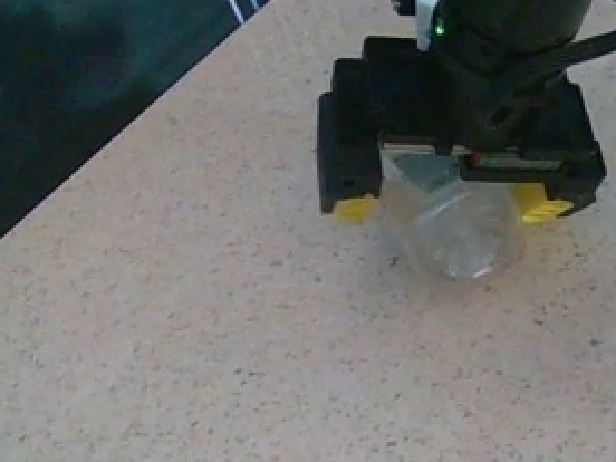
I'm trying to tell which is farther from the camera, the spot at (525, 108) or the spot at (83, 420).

the spot at (83, 420)

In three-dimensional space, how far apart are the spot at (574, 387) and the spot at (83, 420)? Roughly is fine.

273 millimetres

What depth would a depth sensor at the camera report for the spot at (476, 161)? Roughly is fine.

387 millimetres

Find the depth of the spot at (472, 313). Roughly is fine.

454 millimetres

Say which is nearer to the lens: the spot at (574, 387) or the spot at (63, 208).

the spot at (574, 387)

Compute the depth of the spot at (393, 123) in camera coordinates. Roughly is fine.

383 millimetres

